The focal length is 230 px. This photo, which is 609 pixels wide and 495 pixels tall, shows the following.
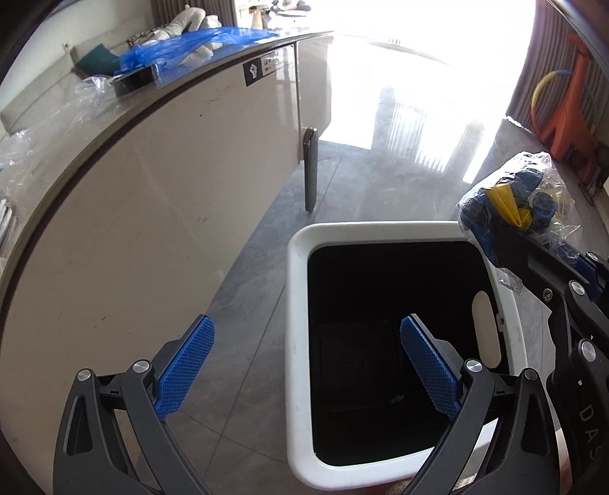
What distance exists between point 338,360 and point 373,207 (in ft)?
1.290

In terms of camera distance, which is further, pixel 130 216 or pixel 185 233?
pixel 185 233

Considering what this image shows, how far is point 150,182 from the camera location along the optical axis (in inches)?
5.80

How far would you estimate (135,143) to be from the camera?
0.389 feet

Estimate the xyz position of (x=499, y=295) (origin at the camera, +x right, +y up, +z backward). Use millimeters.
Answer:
(184, -38, -162)

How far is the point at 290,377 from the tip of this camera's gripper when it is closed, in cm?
5.3

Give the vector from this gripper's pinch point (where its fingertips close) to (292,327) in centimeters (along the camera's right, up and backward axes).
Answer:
(-0.9, -1.7, -3.2)

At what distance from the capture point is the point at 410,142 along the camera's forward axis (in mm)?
768

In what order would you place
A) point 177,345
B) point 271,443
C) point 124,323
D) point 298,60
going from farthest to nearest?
point 271,443 > point 298,60 > point 124,323 > point 177,345

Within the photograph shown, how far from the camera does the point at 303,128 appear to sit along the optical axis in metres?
0.388

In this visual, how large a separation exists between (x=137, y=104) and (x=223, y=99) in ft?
0.322

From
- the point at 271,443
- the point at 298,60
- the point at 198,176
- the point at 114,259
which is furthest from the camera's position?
the point at 271,443

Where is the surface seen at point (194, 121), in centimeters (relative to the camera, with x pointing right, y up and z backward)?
(-9.7, 11.6, -16.3)

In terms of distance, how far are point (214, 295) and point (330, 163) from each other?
1.818ft

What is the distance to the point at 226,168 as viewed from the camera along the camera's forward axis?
237 mm

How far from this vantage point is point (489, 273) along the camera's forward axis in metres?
0.177

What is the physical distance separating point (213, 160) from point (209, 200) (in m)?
0.044

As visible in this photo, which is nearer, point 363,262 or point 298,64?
point 363,262

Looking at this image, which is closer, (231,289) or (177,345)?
(177,345)

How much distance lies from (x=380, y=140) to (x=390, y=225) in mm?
727

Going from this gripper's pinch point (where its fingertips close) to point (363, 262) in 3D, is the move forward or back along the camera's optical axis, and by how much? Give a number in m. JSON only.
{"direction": "forward", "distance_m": 0.085}

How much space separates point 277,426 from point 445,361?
40.7 centimetres

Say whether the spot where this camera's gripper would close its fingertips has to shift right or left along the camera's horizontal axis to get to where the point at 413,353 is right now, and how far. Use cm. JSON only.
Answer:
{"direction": "right", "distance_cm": 4.9}

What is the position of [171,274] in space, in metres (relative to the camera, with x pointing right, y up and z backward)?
(-0.135, -0.020, -0.208)

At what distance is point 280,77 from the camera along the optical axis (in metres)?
0.249

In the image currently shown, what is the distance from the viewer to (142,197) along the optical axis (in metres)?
0.145

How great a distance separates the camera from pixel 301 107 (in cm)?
34.4
